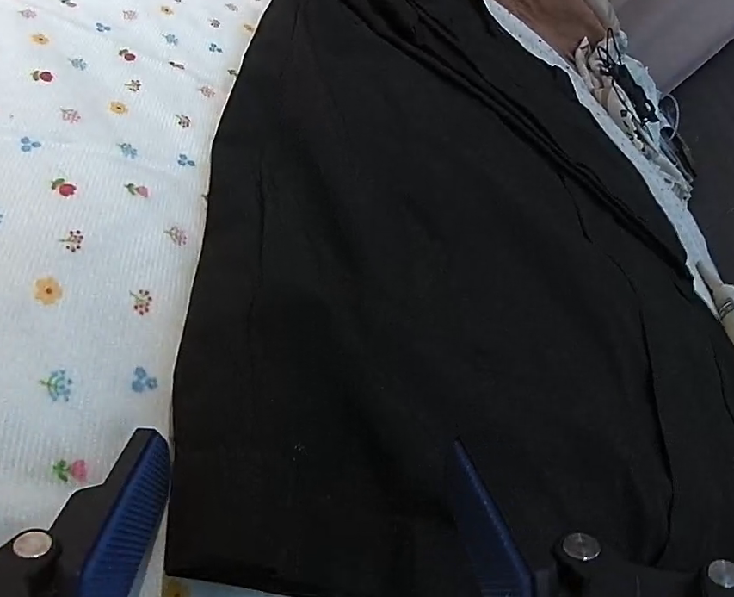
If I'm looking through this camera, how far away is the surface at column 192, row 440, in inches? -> 4.5 in
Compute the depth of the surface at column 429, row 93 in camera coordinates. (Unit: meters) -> 0.330 m
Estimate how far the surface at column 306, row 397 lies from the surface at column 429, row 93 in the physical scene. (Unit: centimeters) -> 25.7 cm
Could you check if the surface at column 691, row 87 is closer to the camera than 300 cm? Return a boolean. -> true
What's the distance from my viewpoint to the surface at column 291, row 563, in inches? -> 4.5 in
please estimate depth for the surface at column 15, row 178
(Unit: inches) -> 4.7 in
